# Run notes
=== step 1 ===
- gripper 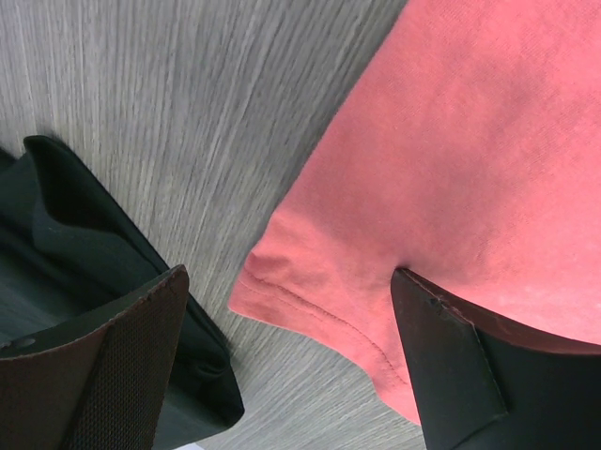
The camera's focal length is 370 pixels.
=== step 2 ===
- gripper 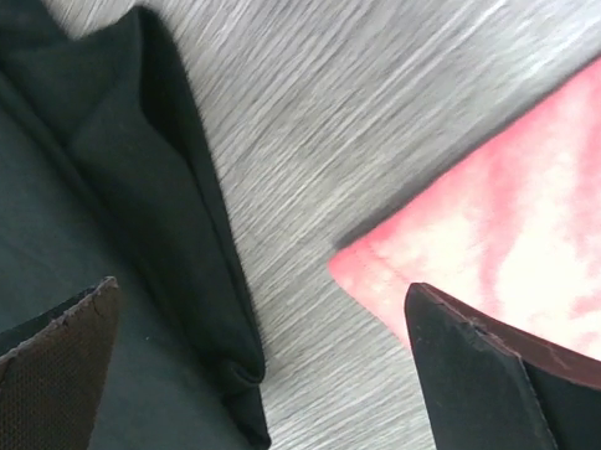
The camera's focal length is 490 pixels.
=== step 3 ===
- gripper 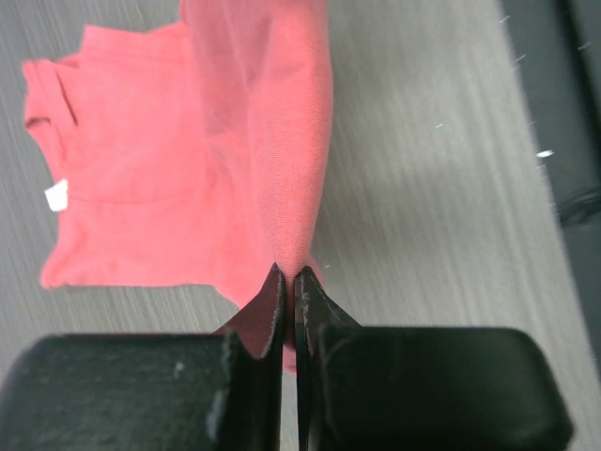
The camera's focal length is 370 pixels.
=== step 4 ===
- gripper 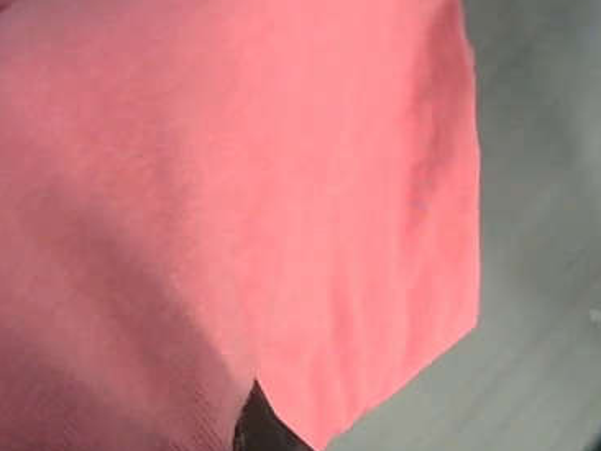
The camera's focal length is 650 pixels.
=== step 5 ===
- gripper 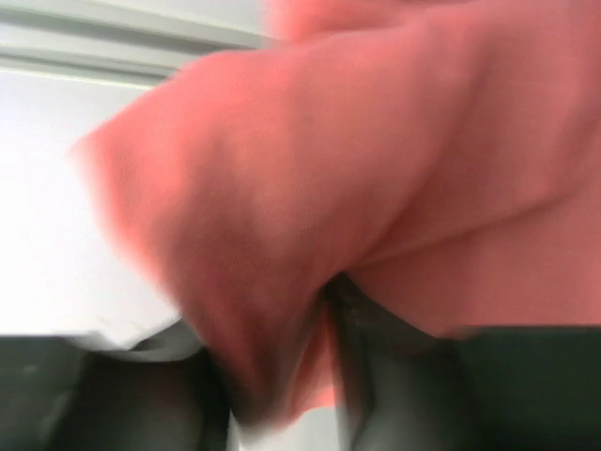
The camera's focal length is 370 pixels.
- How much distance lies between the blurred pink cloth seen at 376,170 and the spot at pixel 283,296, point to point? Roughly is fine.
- 47 millimeters
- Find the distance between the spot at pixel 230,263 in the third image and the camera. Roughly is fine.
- 337 millimeters
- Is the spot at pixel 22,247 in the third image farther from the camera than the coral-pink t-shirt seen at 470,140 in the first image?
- Yes
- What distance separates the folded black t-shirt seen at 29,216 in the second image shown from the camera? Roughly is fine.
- 184 millimeters
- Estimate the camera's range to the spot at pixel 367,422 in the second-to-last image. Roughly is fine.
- 312 millimeters
